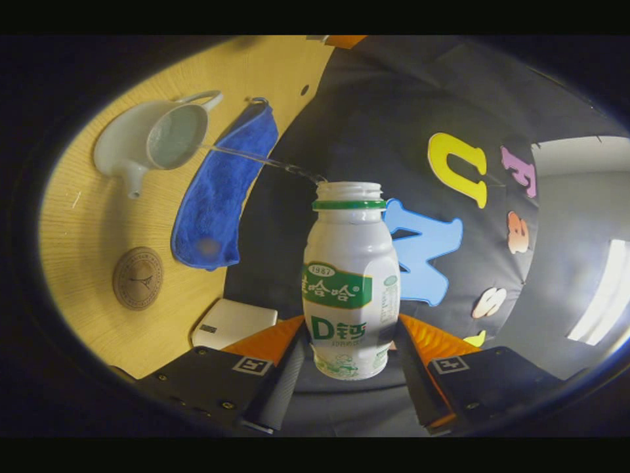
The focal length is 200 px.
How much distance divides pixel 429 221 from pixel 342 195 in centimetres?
53.9

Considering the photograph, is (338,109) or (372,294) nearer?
(372,294)

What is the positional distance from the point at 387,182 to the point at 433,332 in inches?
20.19

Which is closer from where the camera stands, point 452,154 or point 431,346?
point 431,346

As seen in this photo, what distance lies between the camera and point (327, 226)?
4.00 inches

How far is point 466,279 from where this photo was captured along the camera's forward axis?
52.8 centimetres

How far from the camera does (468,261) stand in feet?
1.72

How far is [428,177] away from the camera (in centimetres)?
51.9

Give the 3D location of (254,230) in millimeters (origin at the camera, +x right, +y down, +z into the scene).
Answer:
(-156, -18, 493)

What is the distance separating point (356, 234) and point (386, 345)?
0.09 meters

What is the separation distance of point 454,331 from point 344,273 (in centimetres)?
79.5

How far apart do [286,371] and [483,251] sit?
77.1 cm

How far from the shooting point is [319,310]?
0.10 meters

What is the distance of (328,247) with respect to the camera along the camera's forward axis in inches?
3.88

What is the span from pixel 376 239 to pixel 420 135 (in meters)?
0.65

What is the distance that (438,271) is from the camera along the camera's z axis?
1.736 ft

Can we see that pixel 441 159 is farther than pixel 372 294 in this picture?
Yes

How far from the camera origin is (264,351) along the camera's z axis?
87mm

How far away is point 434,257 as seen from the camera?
527mm

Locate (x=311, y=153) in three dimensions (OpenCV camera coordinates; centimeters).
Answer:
(-1.6, -26.4, 50.8)

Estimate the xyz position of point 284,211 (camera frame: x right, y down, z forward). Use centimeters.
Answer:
(-7.8, -7.3, 49.7)
